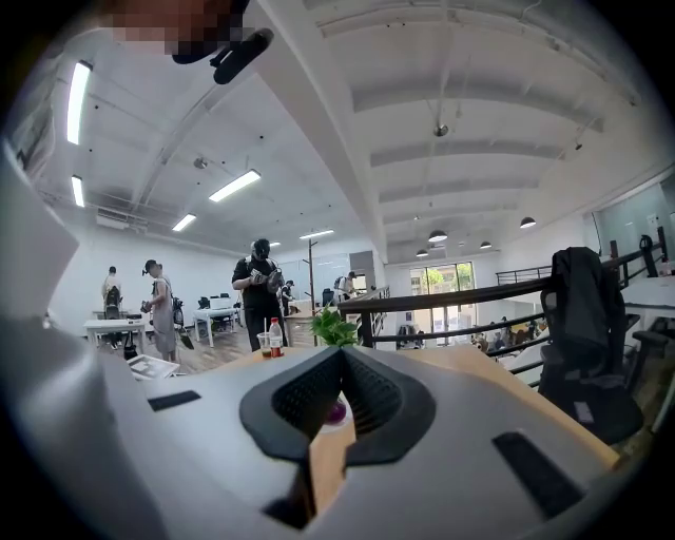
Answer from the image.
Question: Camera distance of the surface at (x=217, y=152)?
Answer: The camera sees the surface at (x=217, y=152) at a depth of 202.6 centimeters.

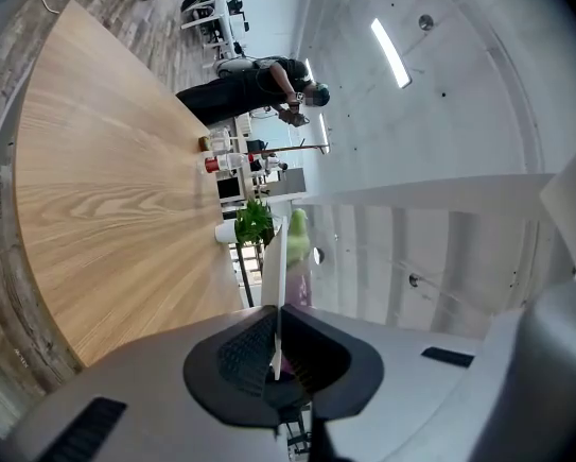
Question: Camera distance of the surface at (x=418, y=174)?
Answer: The camera sees the surface at (x=418, y=174) at a depth of 229.2 centimeters.

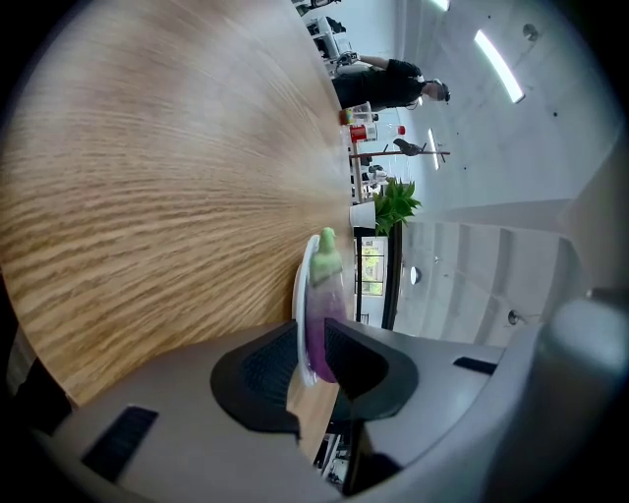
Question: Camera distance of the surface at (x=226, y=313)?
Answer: The camera sees the surface at (x=226, y=313) at a depth of 6.2 centimeters.

